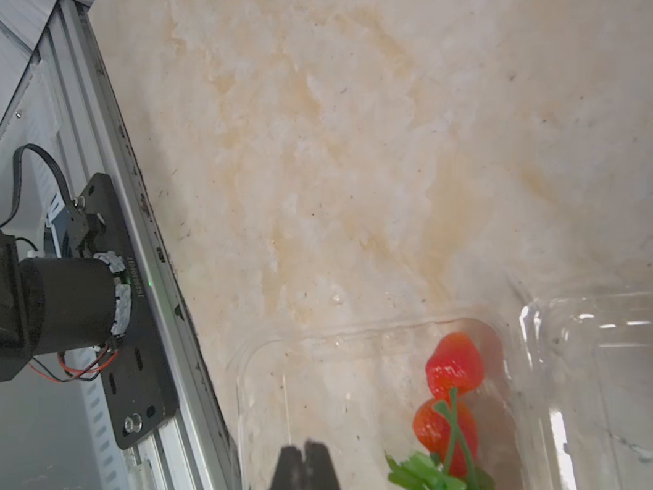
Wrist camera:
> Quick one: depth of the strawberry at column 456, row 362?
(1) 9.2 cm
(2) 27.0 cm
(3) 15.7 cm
3
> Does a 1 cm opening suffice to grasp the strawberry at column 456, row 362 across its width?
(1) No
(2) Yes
1
